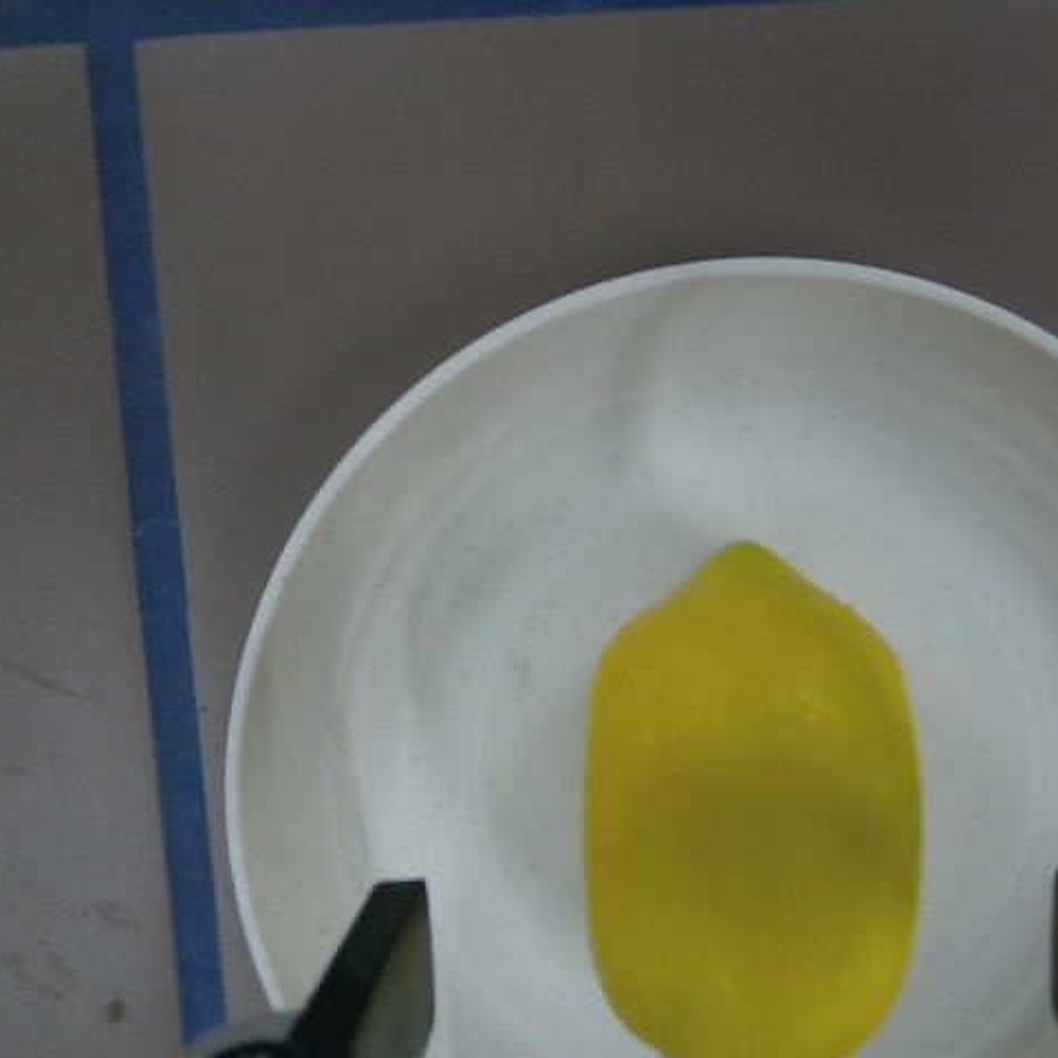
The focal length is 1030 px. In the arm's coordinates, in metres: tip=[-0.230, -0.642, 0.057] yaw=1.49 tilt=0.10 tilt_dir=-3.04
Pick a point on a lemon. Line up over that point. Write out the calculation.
Lemon: at (750, 750)
Where the gripper would land: (734, 898)
Error right in the picture ≈ 0.003 m
Error up in the picture ≈ 0.024 m
Picture right, in the arm's axes = (cos(yaw), sin(yaw)) = (cos(1.49), sin(1.49)) = (0.081, 0.997)
Picture up, in the arm's axes = (-sin(yaw), cos(yaw)) = (-0.997, 0.081)
Move = error right × picture right + error up × picture up = 0.003 × (0.081, 0.997) + 0.024 × (-0.997, 0.081) = (-0.024, 0.005) m
New position = tip + move = (-0.230, -0.642) + (-0.024, 0.005) = (-0.254, -0.637) m
Length of the move = √((-0.024)² + 0.005²) = 0.025 m
Lined up to begin with (within 0.02 m)? 0.025 ≥ 0.02, so no
